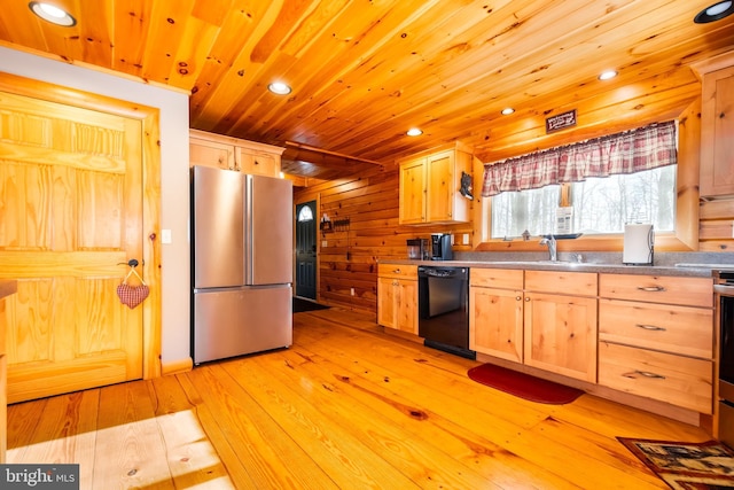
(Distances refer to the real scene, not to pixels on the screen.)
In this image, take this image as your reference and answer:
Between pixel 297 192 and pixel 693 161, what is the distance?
599cm

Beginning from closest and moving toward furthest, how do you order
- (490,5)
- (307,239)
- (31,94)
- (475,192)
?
(490,5), (31,94), (475,192), (307,239)

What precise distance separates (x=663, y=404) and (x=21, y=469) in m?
3.40

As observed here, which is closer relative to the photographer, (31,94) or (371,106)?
(31,94)

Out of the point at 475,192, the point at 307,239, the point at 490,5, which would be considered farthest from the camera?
the point at 307,239

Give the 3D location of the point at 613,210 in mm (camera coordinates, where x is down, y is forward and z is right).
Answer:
(-297, 2852, 2121)

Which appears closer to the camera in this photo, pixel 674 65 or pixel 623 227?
pixel 674 65

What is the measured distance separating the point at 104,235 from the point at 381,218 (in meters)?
3.34

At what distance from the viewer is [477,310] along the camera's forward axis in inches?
119

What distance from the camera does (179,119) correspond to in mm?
2752

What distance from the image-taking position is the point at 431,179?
392 cm

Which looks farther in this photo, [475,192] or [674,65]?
[475,192]

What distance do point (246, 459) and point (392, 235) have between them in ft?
11.6

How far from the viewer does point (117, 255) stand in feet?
8.18

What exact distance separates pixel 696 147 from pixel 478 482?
8.90 feet

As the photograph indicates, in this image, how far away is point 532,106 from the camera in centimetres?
302

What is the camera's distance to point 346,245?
564 centimetres

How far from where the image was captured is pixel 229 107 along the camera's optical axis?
3096 millimetres

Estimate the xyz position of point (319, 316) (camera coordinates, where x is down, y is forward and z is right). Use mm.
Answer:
(1078, 5016, -722)

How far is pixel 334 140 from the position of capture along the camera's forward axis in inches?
159

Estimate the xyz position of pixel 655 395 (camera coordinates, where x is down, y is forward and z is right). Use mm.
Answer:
(917, 2020, 1761)

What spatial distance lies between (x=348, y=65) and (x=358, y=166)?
2.86m

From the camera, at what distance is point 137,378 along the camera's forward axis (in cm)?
255
